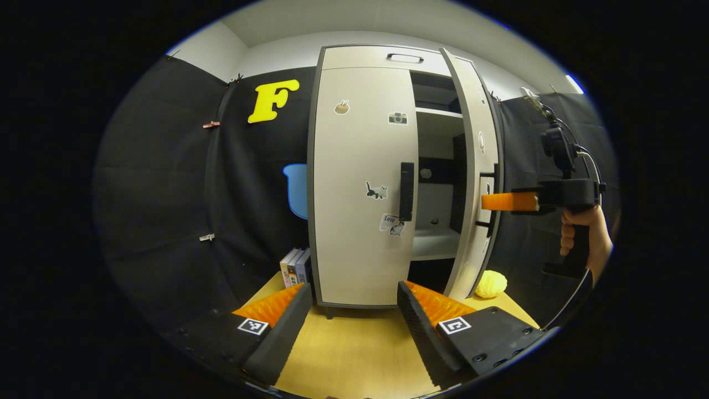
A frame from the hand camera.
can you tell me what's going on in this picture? a pale cabinet with one door open stands against black cloth, with gripper fingers in front and a hand holding another gripper device on the right.
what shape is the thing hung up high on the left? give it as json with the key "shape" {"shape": "letter f"}
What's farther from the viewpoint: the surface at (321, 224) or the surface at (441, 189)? The surface at (441, 189)
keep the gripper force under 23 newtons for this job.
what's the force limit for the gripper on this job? the gripper force should stay under 23 newtons.
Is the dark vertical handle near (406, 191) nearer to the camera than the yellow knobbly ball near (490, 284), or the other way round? The dark vertical handle
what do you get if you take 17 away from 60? it's 43
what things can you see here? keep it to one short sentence a cabinet with stickers, a yellow letter, a blue shape, some books, a yellow ball, black cloth, grippers and a hand.
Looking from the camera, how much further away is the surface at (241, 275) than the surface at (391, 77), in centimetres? 53.0 cm
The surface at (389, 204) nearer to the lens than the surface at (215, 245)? Yes
